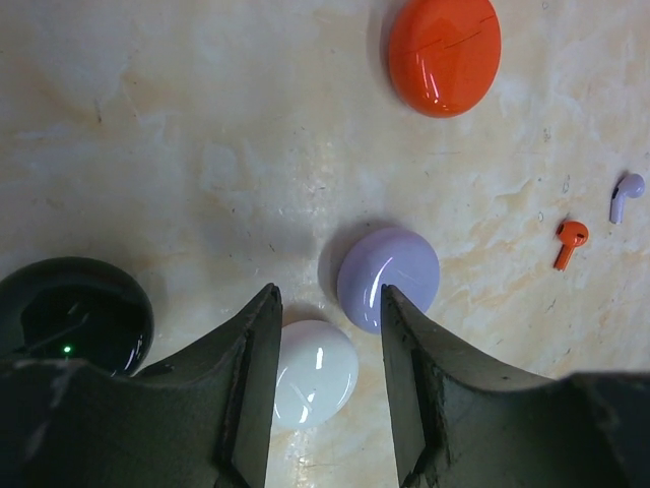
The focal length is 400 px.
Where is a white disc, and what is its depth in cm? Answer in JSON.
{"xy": [315, 371], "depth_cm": 16.5}
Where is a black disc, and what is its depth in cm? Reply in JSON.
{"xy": [71, 314], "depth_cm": 11.9}
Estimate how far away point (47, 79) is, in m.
0.116
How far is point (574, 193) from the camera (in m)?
0.238
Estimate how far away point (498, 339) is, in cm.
24.6
